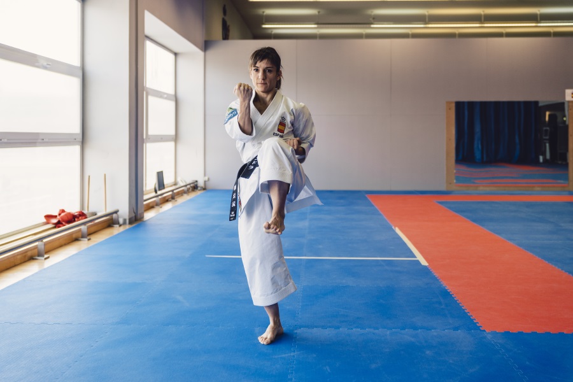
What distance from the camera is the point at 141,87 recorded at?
20.5 ft

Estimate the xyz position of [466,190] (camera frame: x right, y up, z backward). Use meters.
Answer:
(3.47, 0.02, -10.03)

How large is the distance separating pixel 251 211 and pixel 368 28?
11.4 meters

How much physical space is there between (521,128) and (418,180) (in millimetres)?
2234

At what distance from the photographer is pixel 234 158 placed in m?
10.1

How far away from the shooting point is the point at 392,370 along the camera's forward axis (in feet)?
7.25

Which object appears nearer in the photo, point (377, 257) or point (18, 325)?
point (18, 325)

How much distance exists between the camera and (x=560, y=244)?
4.84 meters

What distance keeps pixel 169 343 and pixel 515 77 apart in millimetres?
9232

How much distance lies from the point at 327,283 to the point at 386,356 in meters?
1.25

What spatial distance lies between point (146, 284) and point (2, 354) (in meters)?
1.25

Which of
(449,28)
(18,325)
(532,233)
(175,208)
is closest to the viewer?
(18,325)

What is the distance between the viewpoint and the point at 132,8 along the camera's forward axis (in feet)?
19.4

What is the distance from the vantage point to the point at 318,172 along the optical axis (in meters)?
10.1

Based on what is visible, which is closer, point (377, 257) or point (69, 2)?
point (377, 257)

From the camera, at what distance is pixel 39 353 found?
2361mm

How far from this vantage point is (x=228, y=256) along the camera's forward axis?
4395mm

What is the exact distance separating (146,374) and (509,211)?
20.4 ft

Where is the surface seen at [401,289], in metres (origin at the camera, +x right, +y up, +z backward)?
(0.76, -0.65, -3.44)

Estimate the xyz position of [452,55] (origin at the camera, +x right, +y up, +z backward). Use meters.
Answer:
(3.14, 2.55, -9.83)

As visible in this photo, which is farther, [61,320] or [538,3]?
[538,3]

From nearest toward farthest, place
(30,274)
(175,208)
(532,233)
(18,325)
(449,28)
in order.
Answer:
(18,325)
(30,274)
(532,233)
(175,208)
(449,28)

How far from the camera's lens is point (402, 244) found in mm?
4938
